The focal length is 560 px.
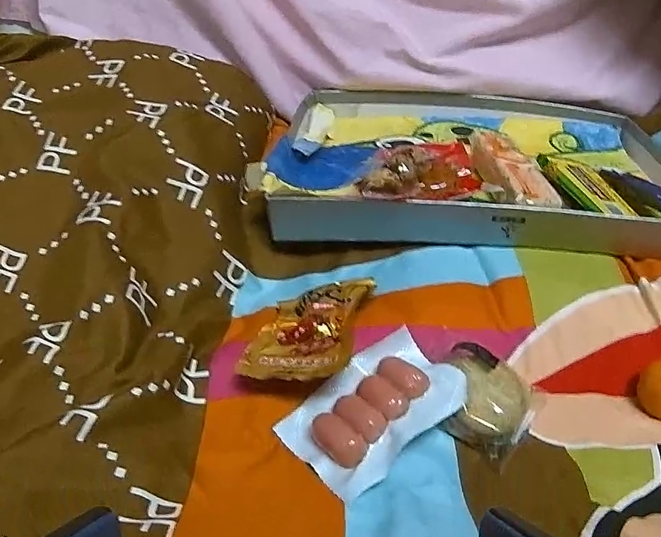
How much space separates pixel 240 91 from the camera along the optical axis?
1.542 feet

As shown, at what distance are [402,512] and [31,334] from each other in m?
0.216

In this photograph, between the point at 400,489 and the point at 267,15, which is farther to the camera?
the point at 267,15

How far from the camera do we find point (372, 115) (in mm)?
578

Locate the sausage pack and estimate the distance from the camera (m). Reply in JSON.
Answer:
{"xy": [369, 413], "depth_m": 0.264}

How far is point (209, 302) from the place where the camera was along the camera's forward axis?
13.95 inches

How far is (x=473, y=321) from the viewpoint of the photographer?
332mm

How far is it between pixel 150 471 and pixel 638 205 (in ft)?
1.338

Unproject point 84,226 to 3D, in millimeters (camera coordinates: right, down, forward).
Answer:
(-150, -31, 321)

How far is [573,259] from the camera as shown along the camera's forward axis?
368mm

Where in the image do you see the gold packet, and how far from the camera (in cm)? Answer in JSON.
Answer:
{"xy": [306, 343], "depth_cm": 30.0}

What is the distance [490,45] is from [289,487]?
1.692ft

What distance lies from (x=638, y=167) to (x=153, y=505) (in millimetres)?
527

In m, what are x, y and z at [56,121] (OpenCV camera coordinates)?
(-0.201, -0.119, 0.373)

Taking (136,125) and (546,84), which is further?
(546,84)

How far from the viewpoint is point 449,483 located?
256 mm

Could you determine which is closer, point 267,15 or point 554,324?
point 554,324

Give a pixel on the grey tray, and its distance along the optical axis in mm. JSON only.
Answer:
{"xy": [487, 231], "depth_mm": 373}

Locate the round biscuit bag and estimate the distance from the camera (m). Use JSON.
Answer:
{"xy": [491, 402], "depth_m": 0.276}

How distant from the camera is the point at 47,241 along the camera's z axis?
32.6 cm

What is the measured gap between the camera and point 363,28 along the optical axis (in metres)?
0.548
